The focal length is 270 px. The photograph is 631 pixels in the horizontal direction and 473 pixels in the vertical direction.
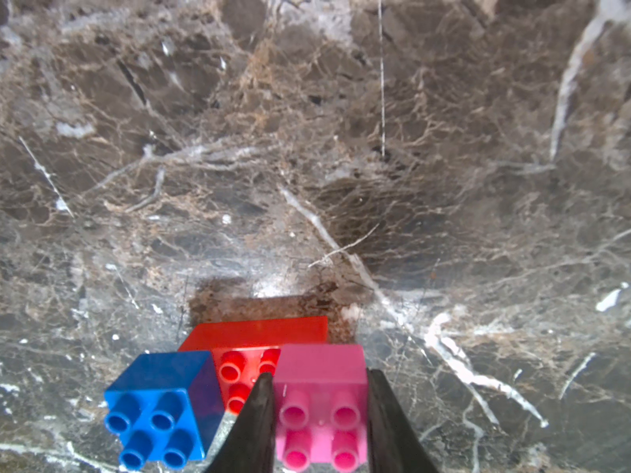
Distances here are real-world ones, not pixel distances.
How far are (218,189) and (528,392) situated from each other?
0.571 ft

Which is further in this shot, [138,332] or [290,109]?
[138,332]

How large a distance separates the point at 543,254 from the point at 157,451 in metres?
0.168

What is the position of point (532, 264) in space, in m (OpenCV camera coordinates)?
(0.094, 0.011, 0.112)

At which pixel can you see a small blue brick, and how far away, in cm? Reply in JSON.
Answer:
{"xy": [161, 409], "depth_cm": 9.2}

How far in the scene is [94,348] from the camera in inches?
5.52

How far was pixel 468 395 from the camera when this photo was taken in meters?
0.133

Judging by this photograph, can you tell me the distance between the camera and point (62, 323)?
137 mm

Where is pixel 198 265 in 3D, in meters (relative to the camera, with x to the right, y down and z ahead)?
(-0.054, 0.012, 0.123)

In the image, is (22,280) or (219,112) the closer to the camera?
(219,112)

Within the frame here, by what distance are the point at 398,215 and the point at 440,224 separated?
18 mm

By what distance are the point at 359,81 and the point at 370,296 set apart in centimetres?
8.3

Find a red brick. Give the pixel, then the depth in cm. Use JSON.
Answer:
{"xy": [256, 329], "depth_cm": 12.1}

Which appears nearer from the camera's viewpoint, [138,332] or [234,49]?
[234,49]

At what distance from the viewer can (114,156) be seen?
0.112 m

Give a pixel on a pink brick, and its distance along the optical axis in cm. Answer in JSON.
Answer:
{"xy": [321, 401], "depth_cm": 8.6}

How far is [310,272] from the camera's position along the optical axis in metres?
0.120

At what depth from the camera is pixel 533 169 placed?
0.102 m

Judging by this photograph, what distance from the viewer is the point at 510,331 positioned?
0.122m

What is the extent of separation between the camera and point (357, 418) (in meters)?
0.083
